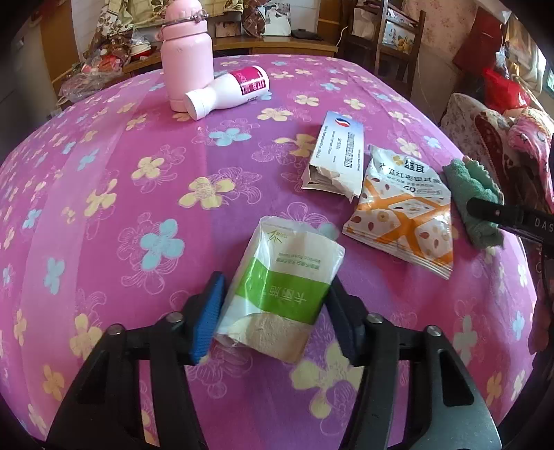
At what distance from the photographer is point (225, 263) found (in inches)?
5.28

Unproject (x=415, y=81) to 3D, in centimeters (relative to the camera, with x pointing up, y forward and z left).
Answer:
(104.2, 100.8, -101.3)

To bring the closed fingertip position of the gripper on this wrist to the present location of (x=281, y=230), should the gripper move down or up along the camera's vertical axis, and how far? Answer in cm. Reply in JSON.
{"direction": "up", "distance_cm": 3.2}

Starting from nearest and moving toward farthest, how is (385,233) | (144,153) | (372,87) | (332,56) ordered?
(385,233), (144,153), (372,87), (332,56)

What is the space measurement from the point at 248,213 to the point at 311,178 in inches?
2.21

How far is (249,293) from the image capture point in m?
0.104

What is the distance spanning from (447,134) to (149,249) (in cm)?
112.6

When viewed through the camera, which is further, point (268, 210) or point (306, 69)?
point (306, 69)

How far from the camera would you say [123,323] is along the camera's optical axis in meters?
0.105

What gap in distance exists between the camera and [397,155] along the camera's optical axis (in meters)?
0.188

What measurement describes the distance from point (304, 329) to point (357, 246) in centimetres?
7.5

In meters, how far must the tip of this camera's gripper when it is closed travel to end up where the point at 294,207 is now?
0.060

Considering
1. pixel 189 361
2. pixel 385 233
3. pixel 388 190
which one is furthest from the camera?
pixel 388 190

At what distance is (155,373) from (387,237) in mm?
148

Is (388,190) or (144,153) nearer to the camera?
(388,190)

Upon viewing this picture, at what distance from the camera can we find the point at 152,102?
0.277 metres

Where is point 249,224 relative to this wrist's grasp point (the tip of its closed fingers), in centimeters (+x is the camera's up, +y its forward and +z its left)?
(3.6, 2.1, 1.8)

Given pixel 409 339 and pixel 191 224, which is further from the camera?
pixel 191 224

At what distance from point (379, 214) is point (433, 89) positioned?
5.545 ft

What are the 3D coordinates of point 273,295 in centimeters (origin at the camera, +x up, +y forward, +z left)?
(-3.6, 10.7, 0.0)

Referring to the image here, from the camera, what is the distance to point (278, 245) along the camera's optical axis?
0.119 meters

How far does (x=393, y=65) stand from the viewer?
992 mm

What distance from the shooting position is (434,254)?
4.55 inches

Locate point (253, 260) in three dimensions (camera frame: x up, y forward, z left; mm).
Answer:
(-18, 112, 11)

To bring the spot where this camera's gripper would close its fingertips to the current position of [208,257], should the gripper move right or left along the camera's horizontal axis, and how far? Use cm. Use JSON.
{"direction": "left", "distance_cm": 4.3}

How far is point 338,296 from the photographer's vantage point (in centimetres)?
9.5

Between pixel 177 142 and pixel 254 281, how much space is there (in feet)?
0.602
